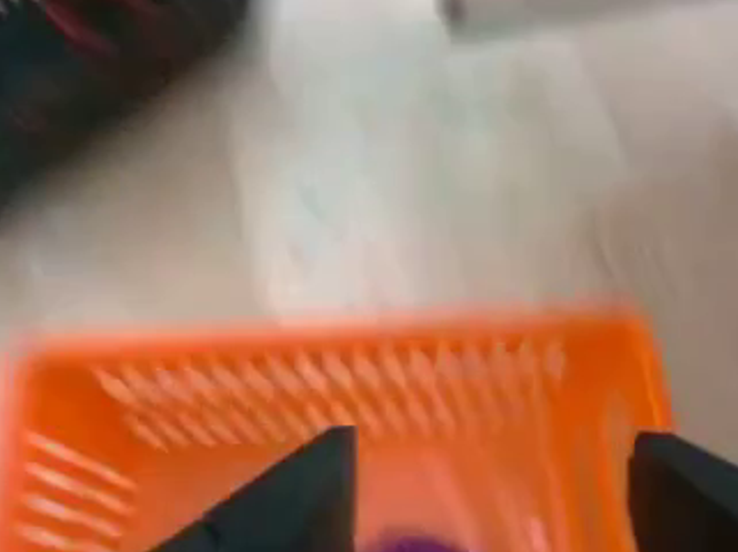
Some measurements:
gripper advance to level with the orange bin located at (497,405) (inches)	4.0
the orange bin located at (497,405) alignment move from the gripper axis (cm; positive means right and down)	1.3, 4.3
